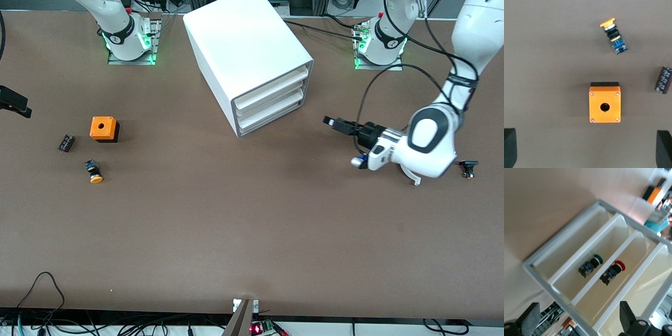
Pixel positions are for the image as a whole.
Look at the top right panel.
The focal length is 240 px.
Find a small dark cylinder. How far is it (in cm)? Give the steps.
Position in the image: (664, 79)
Edge pixels: (659, 93), (669, 68)
Size in the image = √((669 - 659)² + (93 - 68)²) = 27 px
Real size ≈ 6.6 cm
Depth = focal length × real size / size in the image = 240 × 6.6 / 27 = 58.7 cm
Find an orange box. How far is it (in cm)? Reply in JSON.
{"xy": [604, 104], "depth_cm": 55.8}
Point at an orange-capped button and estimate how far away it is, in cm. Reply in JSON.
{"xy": [614, 36], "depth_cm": 54.2}
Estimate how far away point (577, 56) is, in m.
0.59
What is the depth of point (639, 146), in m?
0.64
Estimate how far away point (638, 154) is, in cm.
64.6
